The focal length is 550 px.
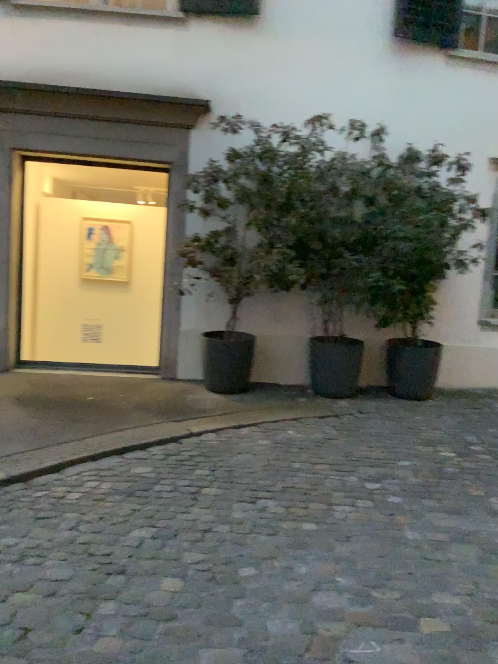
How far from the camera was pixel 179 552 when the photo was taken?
7.93 ft

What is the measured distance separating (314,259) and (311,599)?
124 inches

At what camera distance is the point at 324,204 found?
4812mm

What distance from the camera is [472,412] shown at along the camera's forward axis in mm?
4836

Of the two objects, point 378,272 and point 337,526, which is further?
point 378,272

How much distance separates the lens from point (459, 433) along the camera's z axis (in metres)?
4.25

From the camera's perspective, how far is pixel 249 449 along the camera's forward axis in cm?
378

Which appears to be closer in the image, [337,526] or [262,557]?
[262,557]

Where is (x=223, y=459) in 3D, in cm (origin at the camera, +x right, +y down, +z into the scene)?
(-16, 87, 357)

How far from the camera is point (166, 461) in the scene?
11.4ft

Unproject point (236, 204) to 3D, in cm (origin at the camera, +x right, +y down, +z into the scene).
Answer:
(-10, -104, 479)

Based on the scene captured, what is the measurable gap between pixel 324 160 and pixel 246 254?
103 centimetres

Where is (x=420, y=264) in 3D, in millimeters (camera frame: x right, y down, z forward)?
(1500, -524, 4789)

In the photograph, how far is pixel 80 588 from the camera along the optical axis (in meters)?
2.14

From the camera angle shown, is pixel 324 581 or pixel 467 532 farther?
pixel 467 532

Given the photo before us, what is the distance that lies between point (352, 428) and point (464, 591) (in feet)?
7.05

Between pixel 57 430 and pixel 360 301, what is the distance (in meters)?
2.76

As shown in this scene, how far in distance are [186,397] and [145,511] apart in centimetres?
215

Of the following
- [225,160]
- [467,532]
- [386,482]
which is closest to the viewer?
[467,532]

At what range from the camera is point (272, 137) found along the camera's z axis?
14.7 feet

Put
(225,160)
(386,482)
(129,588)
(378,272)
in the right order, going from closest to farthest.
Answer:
(129,588), (386,482), (225,160), (378,272)

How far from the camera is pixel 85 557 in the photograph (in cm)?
236

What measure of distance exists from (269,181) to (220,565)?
3.26 meters
